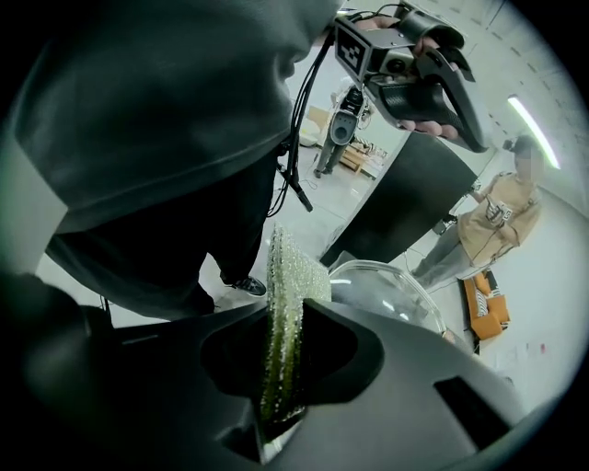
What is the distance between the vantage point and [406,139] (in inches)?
16.85

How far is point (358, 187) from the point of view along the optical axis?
8.300 ft

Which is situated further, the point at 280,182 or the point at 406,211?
the point at 280,182

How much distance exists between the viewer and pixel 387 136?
264.1 centimetres

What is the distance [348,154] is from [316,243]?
109.91 inches

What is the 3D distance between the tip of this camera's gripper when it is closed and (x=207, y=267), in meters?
1.000

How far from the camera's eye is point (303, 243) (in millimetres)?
1285

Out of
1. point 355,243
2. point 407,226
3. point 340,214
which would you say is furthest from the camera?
point 340,214

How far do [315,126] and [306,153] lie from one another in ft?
3.306

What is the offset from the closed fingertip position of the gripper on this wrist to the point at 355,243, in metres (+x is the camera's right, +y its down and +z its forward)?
(0.399, 0.020, 0.731)

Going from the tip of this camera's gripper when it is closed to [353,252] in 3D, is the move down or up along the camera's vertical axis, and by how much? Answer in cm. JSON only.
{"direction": "down", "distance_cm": 8.6}

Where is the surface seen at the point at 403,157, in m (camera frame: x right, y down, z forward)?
(0.473, -0.321, 0.465)

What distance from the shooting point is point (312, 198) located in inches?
70.32

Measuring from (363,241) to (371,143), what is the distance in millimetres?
3548

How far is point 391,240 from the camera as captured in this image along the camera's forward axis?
2.237 feet

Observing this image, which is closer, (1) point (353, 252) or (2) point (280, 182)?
(1) point (353, 252)

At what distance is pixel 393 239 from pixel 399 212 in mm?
163

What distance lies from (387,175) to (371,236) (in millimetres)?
358

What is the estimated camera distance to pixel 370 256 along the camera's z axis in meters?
0.818

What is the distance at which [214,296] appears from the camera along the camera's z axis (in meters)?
0.783

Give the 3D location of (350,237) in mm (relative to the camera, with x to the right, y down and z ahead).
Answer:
(354, 38, 840)

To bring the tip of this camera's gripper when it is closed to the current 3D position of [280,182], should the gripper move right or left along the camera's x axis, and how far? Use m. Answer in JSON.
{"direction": "left", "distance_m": 0.180}

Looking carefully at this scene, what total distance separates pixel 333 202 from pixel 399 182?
1366 millimetres

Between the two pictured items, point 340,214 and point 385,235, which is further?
point 340,214

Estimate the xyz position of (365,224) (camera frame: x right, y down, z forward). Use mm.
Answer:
(407, -40, 734)

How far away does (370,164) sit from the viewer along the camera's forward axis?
3182 mm

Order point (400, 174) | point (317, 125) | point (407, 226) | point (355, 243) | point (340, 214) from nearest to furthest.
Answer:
point (400, 174) → point (407, 226) → point (355, 243) → point (340, 214) → point (317, 125)
